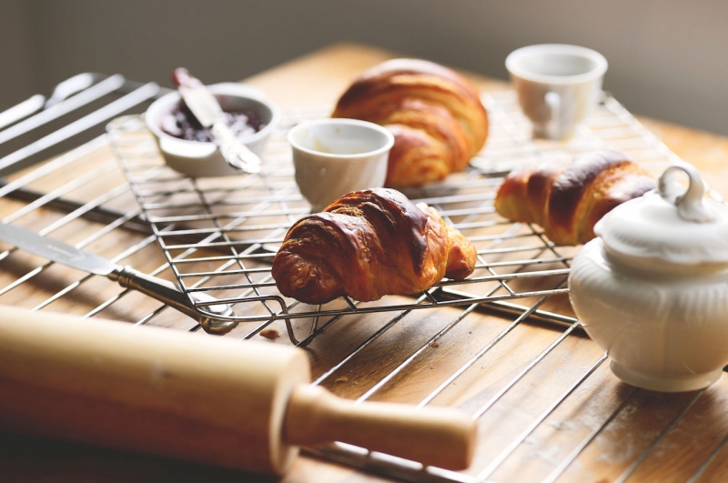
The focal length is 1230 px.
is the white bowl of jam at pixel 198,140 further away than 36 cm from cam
yes
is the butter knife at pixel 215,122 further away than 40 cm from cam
yes
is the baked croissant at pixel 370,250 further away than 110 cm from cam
no
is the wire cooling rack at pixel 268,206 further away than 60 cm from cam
yes
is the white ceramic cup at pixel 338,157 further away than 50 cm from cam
yes
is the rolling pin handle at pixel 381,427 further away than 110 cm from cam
no
